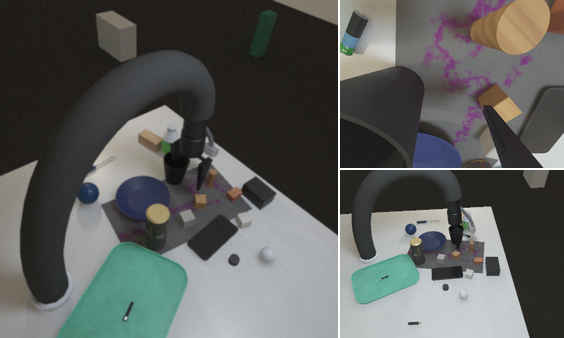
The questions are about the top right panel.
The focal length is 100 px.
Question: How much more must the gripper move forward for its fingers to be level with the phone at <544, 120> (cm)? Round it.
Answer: 3

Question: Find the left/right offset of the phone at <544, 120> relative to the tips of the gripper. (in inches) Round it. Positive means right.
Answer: 6

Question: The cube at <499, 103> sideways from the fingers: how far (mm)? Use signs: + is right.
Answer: 60

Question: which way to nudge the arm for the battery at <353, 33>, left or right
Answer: left

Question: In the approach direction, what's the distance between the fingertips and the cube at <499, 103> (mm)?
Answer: 7

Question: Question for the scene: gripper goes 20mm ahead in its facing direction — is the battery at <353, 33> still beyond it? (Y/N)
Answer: Y

